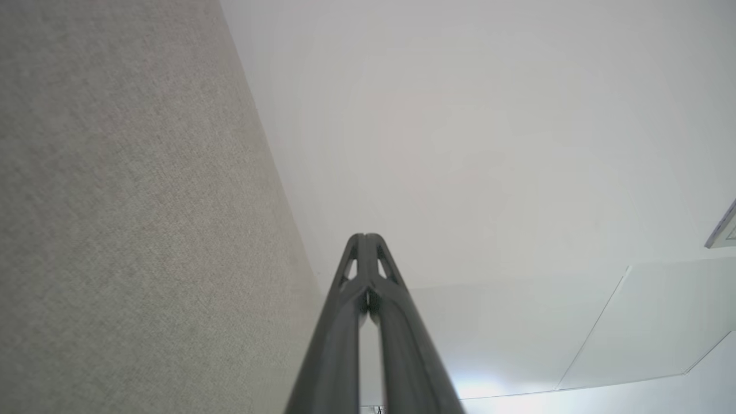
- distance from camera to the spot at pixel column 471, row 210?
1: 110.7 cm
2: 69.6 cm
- 2
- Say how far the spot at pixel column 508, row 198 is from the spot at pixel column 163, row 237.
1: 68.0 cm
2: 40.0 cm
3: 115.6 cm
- 1
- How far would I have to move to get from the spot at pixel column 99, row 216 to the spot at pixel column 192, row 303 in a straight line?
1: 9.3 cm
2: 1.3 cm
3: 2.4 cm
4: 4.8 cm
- 1
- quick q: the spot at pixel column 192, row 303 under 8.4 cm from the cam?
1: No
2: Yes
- 1
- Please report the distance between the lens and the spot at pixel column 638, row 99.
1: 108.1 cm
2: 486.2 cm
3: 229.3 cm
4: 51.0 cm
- 4
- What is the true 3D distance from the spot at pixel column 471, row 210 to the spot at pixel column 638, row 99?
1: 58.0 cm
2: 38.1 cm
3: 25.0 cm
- 2
